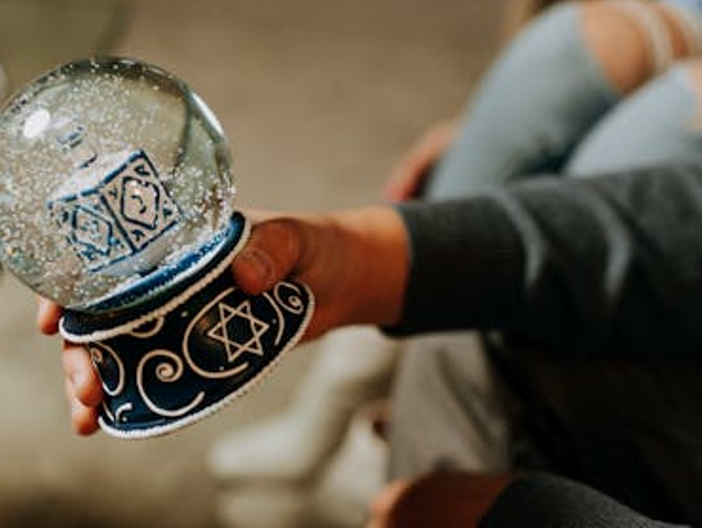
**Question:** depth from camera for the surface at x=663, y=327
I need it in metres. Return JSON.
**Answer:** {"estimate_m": 0.709}

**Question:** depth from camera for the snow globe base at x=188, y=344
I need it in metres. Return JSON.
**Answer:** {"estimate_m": 0.592}

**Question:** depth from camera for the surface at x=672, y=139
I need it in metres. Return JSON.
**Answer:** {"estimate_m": 0.761}

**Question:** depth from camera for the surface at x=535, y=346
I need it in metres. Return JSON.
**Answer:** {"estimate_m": 0.735}

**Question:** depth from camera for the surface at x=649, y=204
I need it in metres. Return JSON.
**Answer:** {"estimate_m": 0.707}

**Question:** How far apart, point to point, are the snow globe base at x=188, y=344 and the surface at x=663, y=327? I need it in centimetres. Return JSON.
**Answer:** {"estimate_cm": 26.8}

